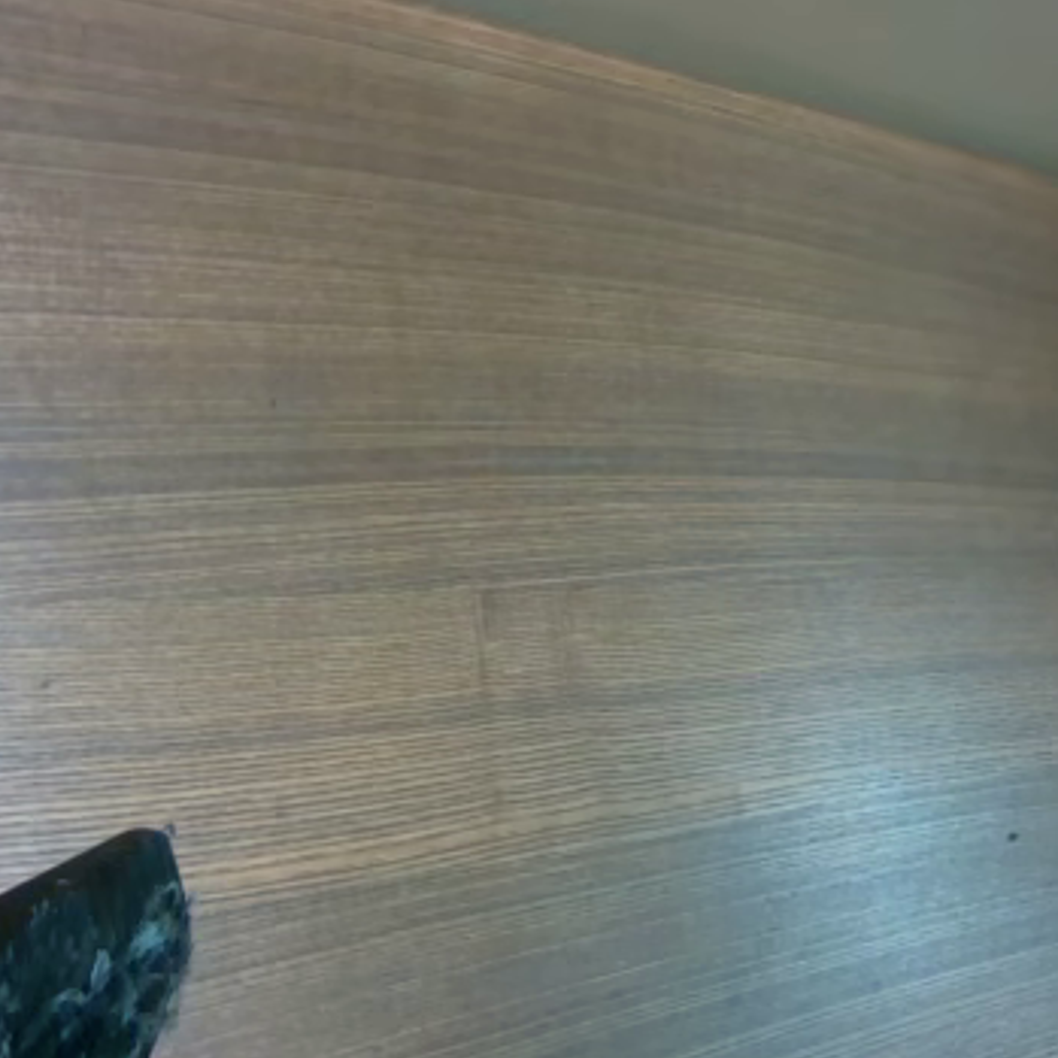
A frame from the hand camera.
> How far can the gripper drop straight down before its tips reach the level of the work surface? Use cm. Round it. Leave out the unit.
27
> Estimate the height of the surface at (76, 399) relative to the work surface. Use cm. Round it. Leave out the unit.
0
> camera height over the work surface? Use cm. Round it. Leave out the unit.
36
